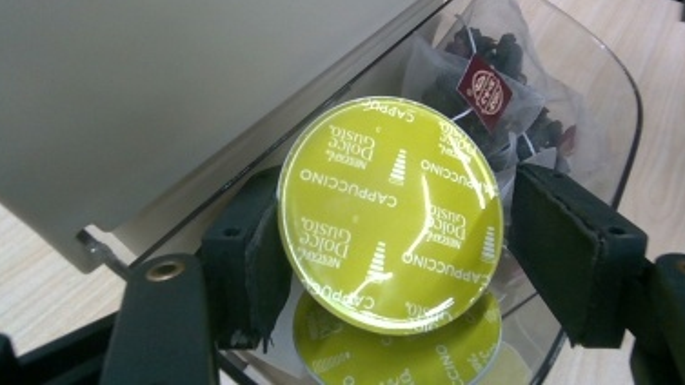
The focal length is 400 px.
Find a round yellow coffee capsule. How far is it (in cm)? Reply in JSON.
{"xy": [391, 215], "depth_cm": 7.7}
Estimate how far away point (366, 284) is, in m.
0.073
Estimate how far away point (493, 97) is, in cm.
13.2
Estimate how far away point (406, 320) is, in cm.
7.2
